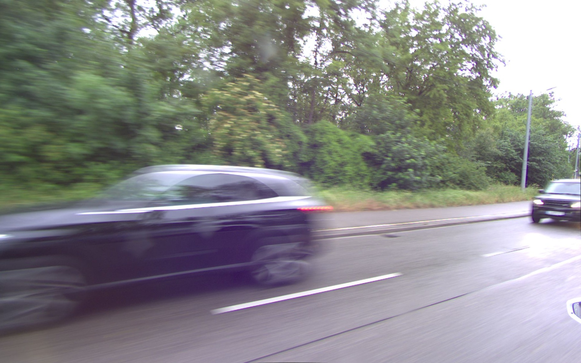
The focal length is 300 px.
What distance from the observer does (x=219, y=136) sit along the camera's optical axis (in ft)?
45.8

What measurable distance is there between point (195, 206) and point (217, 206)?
0.27m

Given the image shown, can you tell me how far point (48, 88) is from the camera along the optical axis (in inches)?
368

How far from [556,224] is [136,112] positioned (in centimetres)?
1678

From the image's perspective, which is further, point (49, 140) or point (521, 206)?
point (521, 206)

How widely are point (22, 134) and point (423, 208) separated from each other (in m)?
15.3

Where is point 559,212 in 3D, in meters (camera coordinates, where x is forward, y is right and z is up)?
(12.47, 11.16, -1.17)

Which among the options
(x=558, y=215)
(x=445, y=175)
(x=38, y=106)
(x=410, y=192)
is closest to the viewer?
(x=38, y=106)

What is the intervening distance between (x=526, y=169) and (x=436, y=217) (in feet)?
92.5

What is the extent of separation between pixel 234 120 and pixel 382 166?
8.19 metres

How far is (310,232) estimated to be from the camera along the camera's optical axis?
4.53m

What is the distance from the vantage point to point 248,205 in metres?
4.14

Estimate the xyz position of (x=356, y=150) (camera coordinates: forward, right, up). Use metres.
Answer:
(16.87, 3.61, 1.82)

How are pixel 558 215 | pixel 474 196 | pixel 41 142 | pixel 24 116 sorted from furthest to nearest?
pixel 474 196, pixel 558 215, pixel 41 142, pixel 24 116

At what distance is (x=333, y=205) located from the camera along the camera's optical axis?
4.99m

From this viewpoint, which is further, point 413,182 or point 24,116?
point 413,182

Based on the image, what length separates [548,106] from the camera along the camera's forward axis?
4735cm

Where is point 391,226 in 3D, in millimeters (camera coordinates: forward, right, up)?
(9454, 3123, -1295)

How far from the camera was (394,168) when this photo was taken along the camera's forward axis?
16.5 m

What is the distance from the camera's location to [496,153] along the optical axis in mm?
31500

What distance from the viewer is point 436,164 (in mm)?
21011

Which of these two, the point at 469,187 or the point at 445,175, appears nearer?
the point at 445,175

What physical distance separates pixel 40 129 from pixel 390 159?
14650mm
